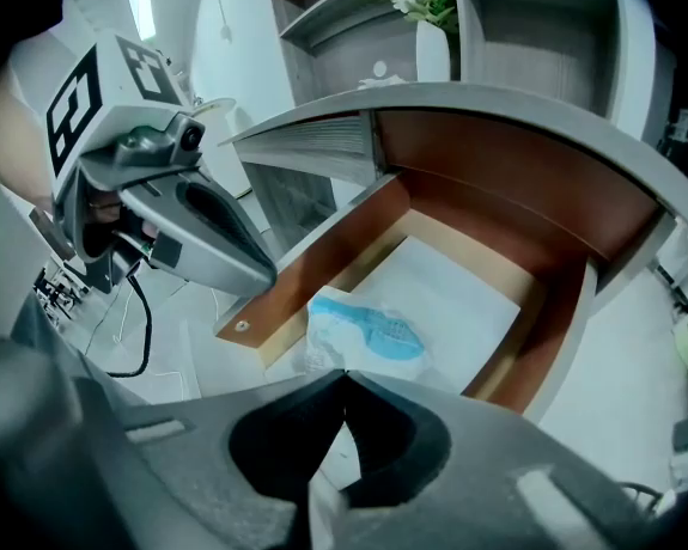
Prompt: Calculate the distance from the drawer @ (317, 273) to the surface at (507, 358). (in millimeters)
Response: ~175 mm

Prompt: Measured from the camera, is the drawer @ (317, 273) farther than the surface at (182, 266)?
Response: Yes.

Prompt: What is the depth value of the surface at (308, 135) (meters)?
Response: Depth: 0.198 m.

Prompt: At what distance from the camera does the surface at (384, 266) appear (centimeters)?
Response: Around 16.3 cm.

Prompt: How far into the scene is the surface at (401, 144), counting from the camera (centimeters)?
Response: Depth: 13.1 cm.

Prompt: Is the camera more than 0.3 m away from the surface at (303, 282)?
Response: No.

